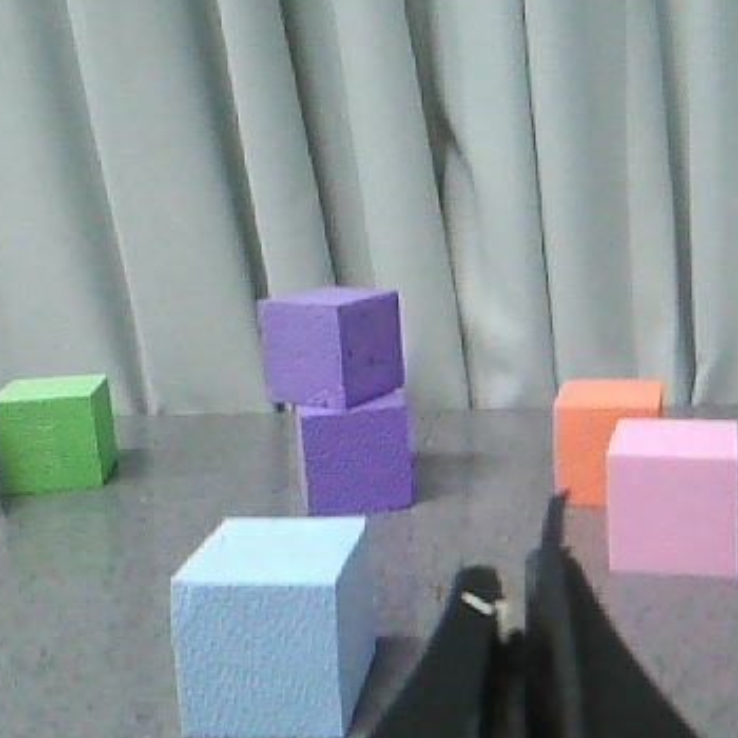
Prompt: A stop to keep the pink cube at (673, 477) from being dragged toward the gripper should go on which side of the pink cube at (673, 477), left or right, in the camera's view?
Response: left

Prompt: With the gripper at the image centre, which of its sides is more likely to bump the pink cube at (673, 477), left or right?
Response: right

